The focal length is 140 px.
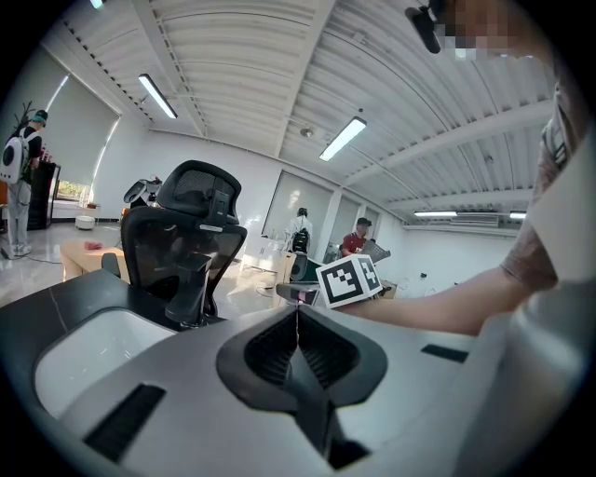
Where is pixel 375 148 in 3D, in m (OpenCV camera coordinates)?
(1.351, -1.564, 2.023)

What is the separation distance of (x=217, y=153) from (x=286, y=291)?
12.597 ft

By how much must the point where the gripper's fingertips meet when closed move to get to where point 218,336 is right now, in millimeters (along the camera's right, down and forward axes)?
(-45, -7, -57)

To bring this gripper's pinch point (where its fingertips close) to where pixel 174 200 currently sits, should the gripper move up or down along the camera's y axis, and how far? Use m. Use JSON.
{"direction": "up", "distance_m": 0.168}

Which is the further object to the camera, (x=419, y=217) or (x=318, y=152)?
(x=419, y=217)

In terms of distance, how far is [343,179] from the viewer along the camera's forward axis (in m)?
3.54

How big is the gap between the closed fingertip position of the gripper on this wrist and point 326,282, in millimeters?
98

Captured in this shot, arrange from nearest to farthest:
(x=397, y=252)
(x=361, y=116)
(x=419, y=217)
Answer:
1. (x=361, y=116)
2. (x=419, y=217)
3. (x=397, y=252)

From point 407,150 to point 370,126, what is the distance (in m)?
0.73

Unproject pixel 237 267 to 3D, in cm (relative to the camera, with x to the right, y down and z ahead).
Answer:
(-135.5, 65.8, 293.8)

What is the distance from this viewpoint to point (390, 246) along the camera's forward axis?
4.23m

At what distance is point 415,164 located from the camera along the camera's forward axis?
192.6 centimetres

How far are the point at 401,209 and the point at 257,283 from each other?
454.6 cm

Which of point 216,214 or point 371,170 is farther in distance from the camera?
point 371,170

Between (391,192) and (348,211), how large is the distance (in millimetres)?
1305

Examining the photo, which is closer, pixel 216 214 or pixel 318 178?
pixel 216 214

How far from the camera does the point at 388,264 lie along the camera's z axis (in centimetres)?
426.0

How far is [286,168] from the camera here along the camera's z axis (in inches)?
132.94

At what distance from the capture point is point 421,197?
2722 millimetres

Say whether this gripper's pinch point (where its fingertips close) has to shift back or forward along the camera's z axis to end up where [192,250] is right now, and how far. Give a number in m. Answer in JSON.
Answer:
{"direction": "forward", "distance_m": 0.321}

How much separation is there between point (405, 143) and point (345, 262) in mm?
2623

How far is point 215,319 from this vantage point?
0.33 metres

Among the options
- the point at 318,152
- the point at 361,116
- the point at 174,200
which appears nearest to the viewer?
the point at 174,200

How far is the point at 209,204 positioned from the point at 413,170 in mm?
3257

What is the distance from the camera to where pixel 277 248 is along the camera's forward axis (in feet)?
9.98

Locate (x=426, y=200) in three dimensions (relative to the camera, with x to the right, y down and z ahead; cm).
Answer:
(318.3, -92.8, 269.5)

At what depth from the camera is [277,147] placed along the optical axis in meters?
2.66
